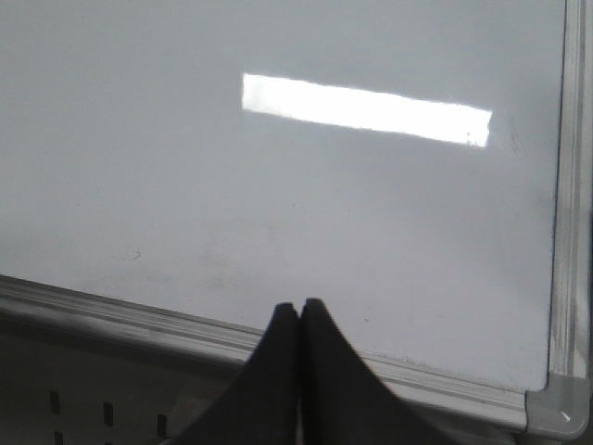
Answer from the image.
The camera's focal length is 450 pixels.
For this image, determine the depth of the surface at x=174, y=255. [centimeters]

The surface at x=174, y=255 sits about 25.1 centimeters away.

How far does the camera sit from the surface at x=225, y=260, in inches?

The depth is 9.9 inches.

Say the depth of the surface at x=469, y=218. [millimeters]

Estimated at 256 millimeters.

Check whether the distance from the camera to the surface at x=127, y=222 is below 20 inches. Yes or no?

yes

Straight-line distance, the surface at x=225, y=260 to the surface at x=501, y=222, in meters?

They're about 0.155 meters apart.

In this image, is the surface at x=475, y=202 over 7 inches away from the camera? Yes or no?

yes

